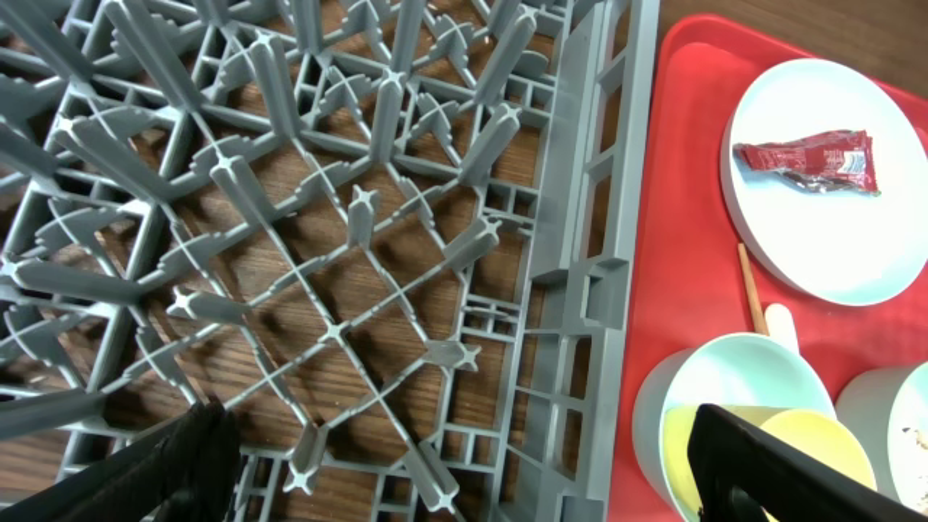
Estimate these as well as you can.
Which way should the gripper drift, right or left, to bump into the red sachet wrapper?

right

Which half of the photo, right or left, would you crop off to get rid of the part of the red tray at (717, 55)?

right

When the gripper slides sideways to push the red sachet wrapper, which side of the gripper leads, left or right, from the camera's view?

right

After flipping this image so left swaps with right, is the red tray at (717, 55) on the right or left?

left

